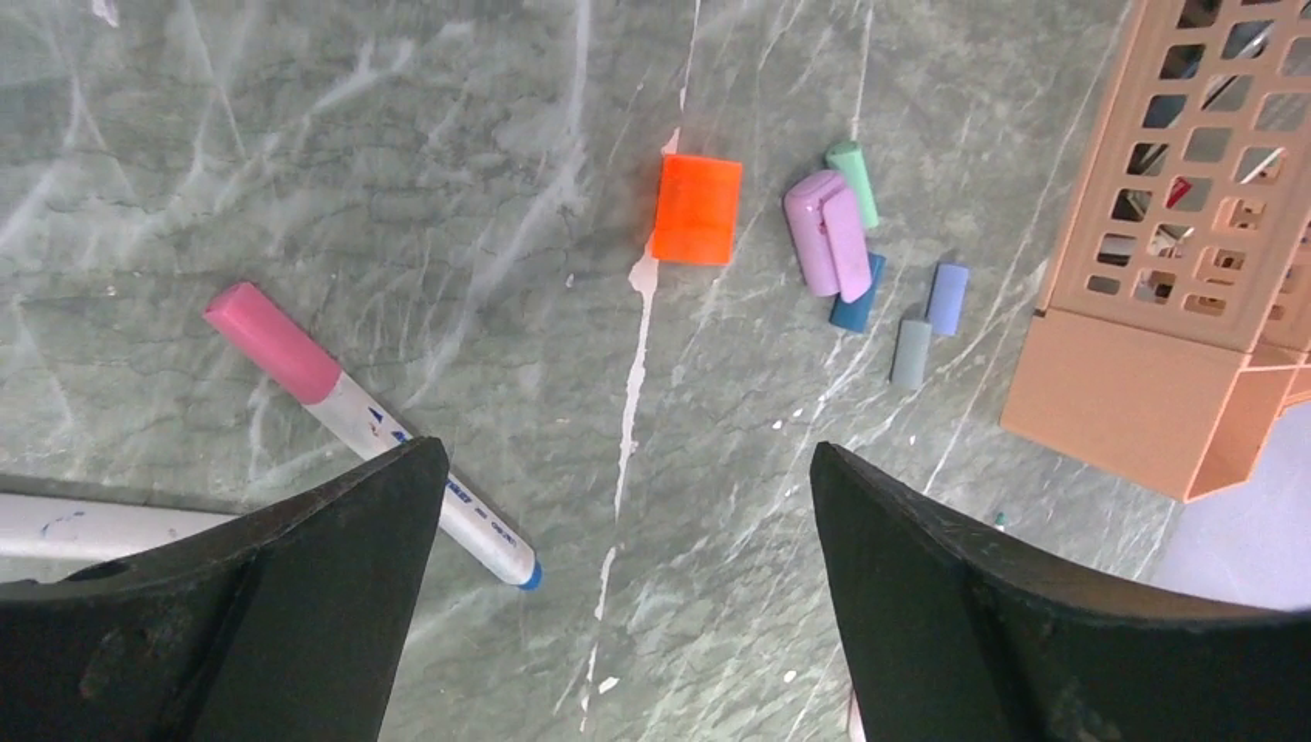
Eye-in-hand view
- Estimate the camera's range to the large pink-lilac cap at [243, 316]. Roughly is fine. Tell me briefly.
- Depth: 6 in.
